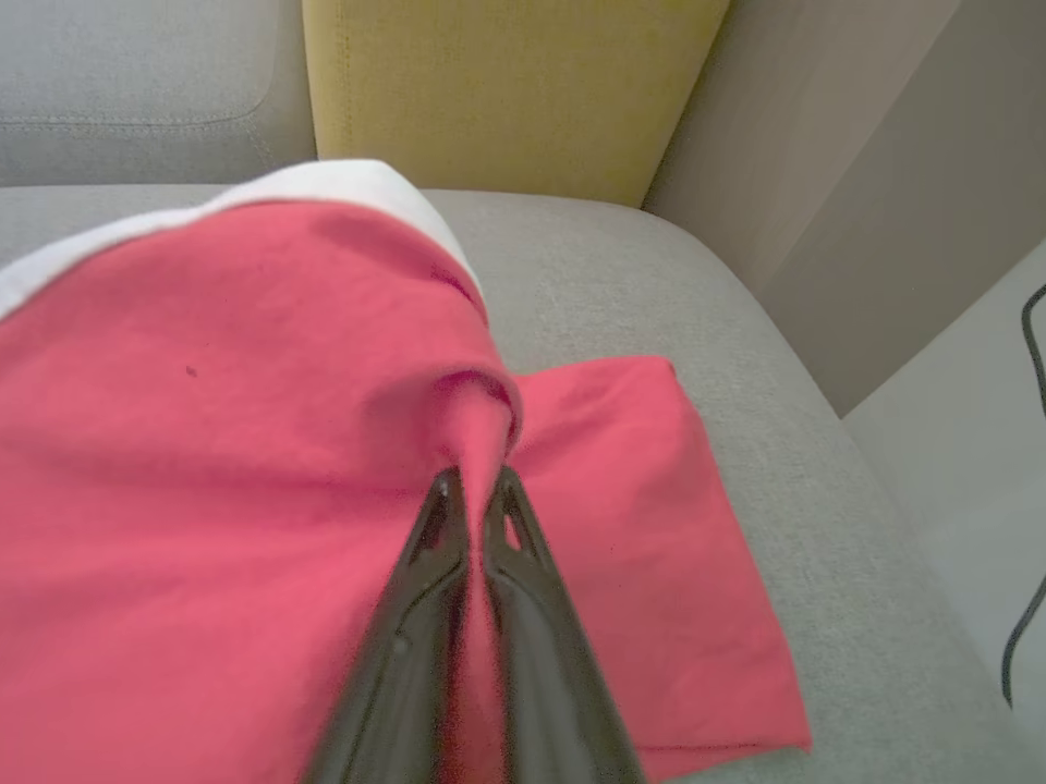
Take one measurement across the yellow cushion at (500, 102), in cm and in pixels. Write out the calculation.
True size ≈ 31.4 cm
Edges: (312, 102), (684, 102)
Size in pixels = 684 - 312 = 372 px
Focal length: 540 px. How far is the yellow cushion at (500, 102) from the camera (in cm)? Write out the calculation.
Depth = focal length * true size / size in pixels = 540 * 31.4 / 372 = 45.6 cm
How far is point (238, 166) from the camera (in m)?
0.500
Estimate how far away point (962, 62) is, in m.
0.323
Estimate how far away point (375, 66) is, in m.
0.395
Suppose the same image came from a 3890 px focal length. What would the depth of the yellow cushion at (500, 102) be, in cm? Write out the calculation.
Depth = focal length * true size / size in pixels = 3890 * 31.4 / 372 = 328.3 cm
